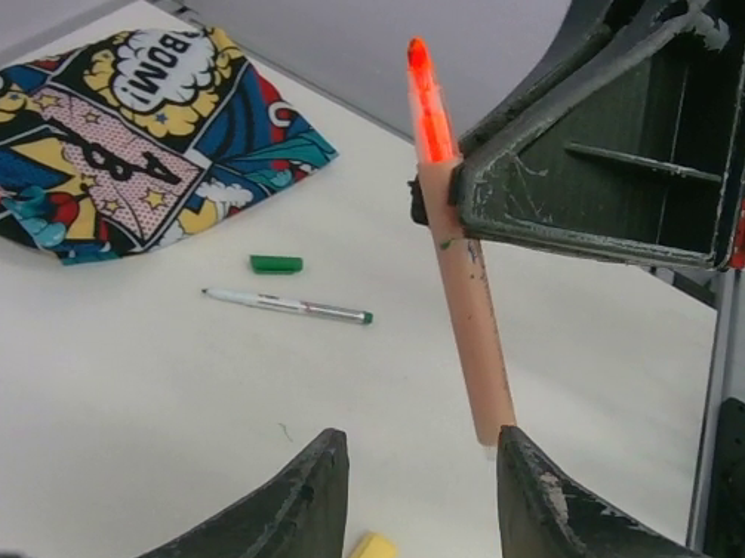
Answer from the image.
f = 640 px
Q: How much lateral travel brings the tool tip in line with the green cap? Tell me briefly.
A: Close to 12.1 centimetres left.
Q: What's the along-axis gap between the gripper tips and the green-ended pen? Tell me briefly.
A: Around 26.8 centimetres to go.
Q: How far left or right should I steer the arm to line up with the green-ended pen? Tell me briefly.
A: I'd say 10.5 centimetres left.
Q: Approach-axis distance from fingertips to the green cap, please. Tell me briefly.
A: Still 30.6 centimetres.
